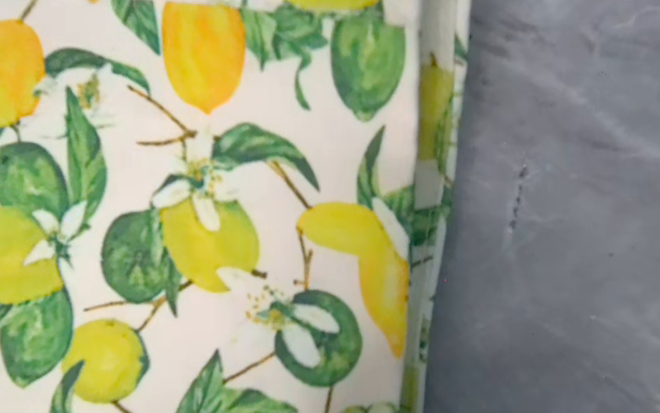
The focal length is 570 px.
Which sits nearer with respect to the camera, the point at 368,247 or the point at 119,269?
the point at 368,247

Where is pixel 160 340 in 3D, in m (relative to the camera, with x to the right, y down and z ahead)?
(-0.037, 0.028, 0.130)

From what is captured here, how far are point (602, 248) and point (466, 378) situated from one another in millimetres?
40

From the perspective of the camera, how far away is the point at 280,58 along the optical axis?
119 mm

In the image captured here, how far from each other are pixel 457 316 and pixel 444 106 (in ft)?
0.146

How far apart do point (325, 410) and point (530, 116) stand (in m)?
0.074

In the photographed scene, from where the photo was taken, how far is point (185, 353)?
128mm

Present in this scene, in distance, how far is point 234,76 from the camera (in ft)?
0.403

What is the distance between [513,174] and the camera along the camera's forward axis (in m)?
0.125

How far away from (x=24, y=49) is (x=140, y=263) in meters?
0.053

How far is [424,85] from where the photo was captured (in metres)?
0.113

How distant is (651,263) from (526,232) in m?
0.027

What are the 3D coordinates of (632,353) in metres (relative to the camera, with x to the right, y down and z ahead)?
(0.065, 0.029, 0.114)

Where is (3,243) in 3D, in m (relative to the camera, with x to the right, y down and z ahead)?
(-0.076, 0.009, 0.144)

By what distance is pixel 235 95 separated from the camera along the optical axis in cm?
12.3

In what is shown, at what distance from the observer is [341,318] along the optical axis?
0.116m

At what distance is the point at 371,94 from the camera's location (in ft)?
0.369

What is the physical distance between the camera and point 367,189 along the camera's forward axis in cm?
11.3

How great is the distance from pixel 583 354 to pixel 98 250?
0.362 feet

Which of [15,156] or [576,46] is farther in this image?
[15,156]
